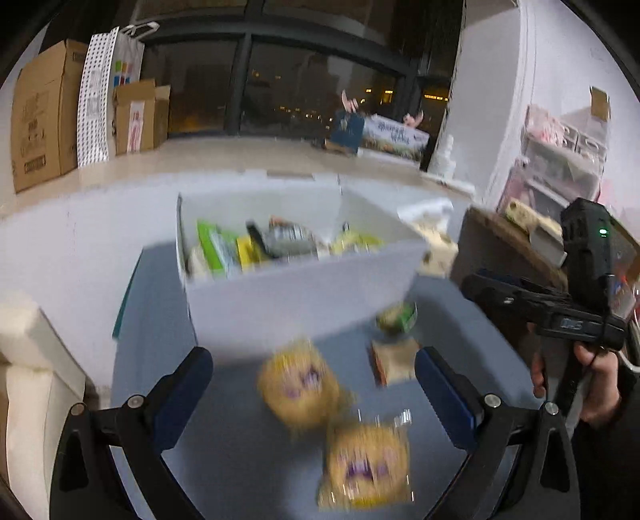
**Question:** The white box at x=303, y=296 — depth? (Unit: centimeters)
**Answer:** 23

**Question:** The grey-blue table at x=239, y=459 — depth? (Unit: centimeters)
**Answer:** 16

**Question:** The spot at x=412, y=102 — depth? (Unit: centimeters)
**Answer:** 85

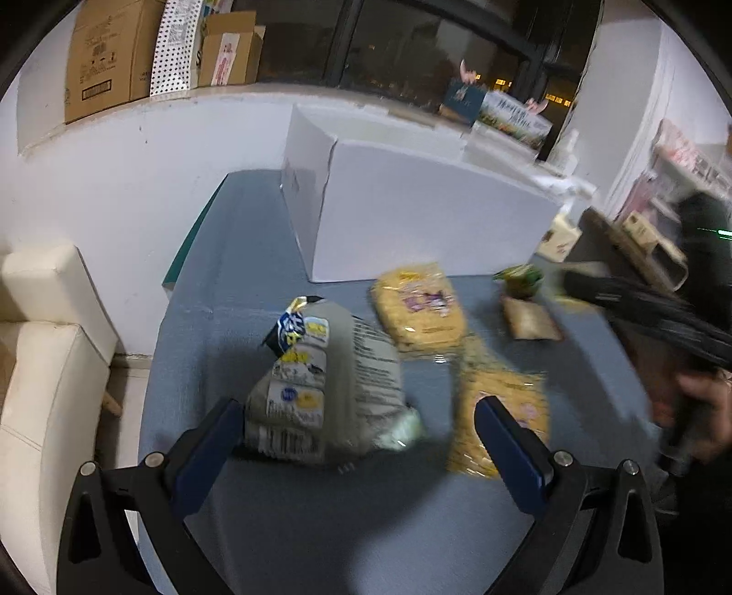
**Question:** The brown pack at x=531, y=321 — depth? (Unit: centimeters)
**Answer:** 25

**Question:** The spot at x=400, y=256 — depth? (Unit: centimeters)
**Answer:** 24

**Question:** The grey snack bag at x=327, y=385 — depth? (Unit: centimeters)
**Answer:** 13

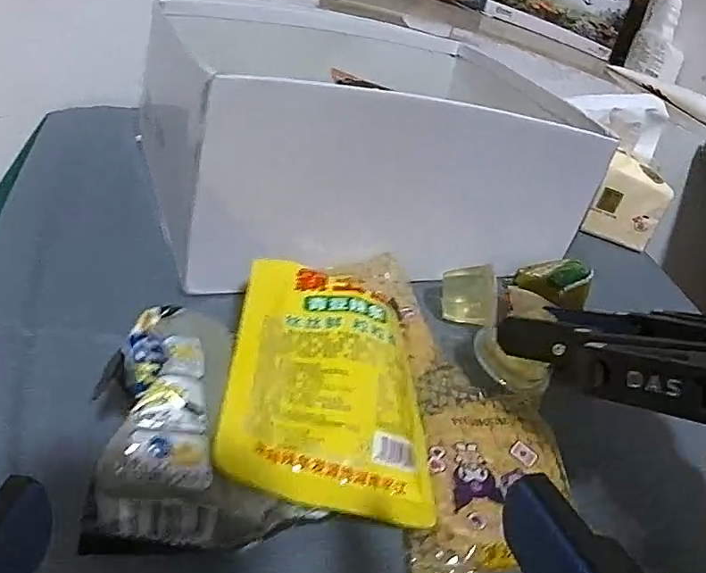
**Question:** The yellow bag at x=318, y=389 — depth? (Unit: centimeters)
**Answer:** 21

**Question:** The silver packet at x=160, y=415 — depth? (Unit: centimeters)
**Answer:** 16

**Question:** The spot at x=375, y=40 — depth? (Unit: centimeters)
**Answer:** 45

